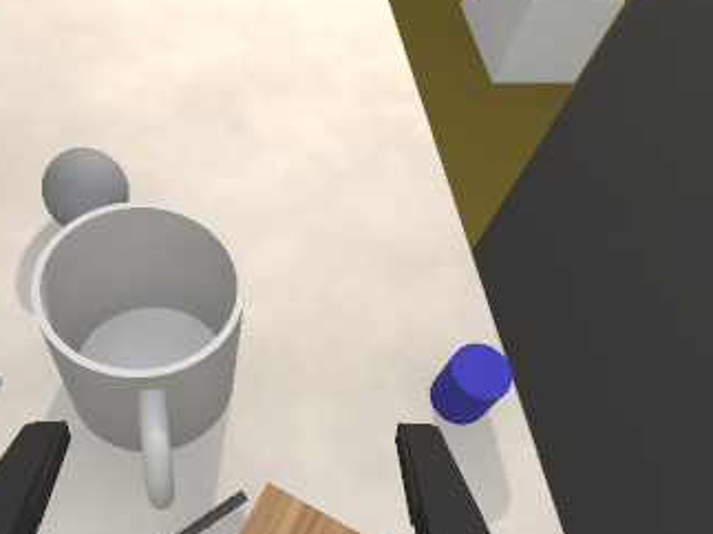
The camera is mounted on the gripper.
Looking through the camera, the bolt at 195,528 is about 0.253 metres away.
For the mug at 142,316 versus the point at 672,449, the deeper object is the point at 672,449.
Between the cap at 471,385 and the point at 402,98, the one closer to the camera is the cap at 471,385.
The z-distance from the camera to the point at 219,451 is 0.283 metres.
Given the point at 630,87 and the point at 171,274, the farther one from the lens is the point at 630,87.
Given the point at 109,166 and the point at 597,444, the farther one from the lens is the point at 597,444.
